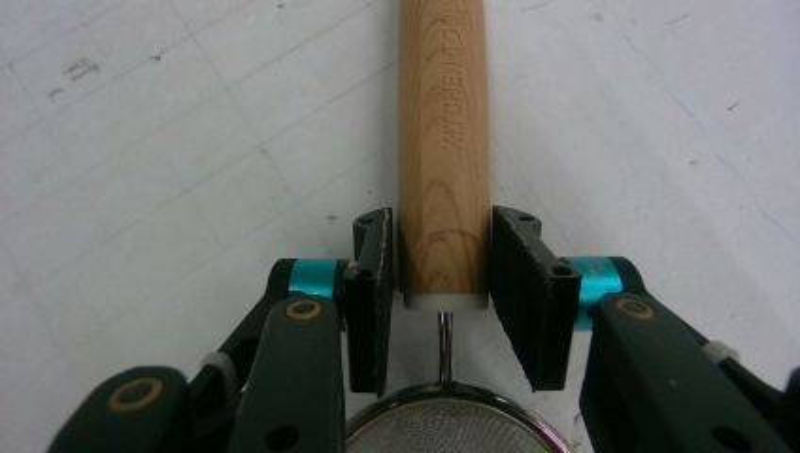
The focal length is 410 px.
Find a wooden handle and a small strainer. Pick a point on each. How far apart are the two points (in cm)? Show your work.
Wooden handle: pixel (442, 216), depth ≈ 8.7 cm
Small strainer: pixel (446, 416), depth ≈ 8.6 cm
Offset in the image plane ≈ 4.2 cm
Depth offset = 8.7 − 8.6 = 0.1 cm
Straight-line distance = √(offset in the image plane² + depth offset²) = √(4.2² + 0.1²) = 4.2 cm
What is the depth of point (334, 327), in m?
0.063
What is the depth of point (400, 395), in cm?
8.7
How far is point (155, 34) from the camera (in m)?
0.116
